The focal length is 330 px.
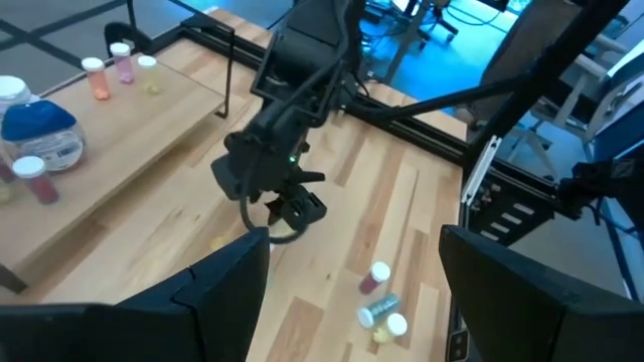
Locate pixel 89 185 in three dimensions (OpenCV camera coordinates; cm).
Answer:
(-31.2, 0.2, 42.6)

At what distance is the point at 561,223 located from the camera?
201.1cm

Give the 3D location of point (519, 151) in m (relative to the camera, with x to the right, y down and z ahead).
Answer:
(1.390, -0.235, 2.315)

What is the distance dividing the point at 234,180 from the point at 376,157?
0.384 meters

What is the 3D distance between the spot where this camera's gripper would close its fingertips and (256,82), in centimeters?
26.1

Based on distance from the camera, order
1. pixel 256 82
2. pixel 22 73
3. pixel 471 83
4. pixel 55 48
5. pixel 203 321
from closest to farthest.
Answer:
1. pixel 203 321
2. pixel 256 82
3. pixel 22 73
4. pixel 55 48
5. pixel 471 83

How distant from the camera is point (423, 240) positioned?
583 millimetres

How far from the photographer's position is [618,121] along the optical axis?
90.02 inches

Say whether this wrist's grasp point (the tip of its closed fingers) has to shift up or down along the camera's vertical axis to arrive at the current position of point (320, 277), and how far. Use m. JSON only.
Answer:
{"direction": "down", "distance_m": 0.119}

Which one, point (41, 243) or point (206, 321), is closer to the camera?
point (206, 321)

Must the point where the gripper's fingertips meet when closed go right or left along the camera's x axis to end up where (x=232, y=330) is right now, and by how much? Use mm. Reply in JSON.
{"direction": "left", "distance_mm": 31}

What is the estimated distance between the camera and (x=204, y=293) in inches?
2.48

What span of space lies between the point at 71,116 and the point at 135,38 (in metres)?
0.355

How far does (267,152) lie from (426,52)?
124.51 inches

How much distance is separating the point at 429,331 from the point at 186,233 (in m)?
0.383

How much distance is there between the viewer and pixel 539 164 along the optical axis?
229.2 cm

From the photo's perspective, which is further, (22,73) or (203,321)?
(22,73)

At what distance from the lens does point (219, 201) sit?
20.46 inches

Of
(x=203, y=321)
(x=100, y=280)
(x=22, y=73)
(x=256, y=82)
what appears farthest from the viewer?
(x=22, y=73)

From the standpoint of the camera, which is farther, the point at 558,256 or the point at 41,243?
the point at 558,256

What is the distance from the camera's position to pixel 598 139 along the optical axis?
2.445m

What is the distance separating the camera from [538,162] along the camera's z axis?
230.2cm

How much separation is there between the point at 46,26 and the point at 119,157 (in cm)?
214.3

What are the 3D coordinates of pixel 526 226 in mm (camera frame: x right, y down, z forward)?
(480, 101, 771)

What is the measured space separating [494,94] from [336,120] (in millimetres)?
319

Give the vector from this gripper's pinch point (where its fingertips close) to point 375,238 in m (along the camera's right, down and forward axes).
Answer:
(0.076, 0.074, 0.449)

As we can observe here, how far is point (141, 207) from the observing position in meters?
0.476
